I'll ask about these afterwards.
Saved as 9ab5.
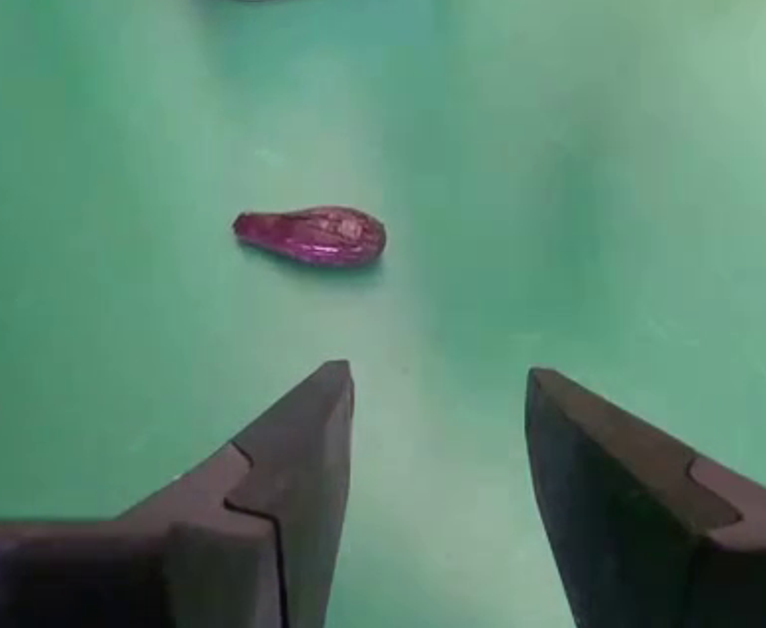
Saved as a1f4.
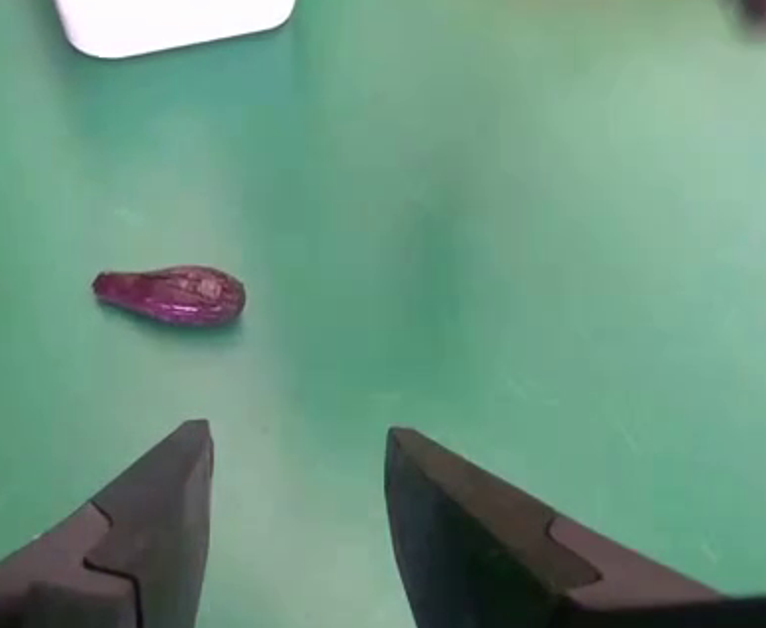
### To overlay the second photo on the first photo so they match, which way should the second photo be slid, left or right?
right

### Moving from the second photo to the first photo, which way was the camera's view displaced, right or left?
left

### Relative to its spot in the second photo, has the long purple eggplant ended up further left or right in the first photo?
right

